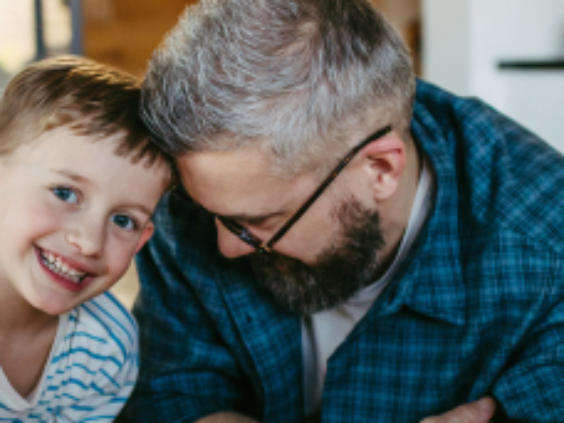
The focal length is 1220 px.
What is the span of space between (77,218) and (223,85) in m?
0.22

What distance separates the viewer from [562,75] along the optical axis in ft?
13.2

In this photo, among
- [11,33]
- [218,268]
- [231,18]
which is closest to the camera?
[231,18]

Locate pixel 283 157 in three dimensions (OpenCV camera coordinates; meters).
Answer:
(0.00, -0.06, 1.33)

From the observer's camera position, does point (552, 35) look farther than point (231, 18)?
Yes

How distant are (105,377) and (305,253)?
0.31 m

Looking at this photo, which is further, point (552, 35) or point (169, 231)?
point (552, 35)

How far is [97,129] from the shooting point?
133 centimetres

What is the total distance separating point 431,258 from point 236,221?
241mm

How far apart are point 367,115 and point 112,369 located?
0.45 meters

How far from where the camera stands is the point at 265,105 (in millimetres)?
1303

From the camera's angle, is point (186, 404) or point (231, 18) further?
point (186, 404)

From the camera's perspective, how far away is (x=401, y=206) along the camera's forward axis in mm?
1487

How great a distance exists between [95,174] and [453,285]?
44cm

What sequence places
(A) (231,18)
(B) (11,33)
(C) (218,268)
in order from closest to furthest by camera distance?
(A) (231,18), (C) (218,268), (B) (11,33)

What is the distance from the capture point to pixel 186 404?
158 centimetres

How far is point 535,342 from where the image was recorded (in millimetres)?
1437

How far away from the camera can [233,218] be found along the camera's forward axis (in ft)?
4.53

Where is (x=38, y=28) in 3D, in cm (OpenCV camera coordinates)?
(-85, -64, 427)

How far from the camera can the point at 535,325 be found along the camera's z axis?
4.73 feet

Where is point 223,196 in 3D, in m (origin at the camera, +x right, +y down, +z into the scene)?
(-0.07, -0.02, 1.36)

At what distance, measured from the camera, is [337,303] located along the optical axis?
149 centimetres

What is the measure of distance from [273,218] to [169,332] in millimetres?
301
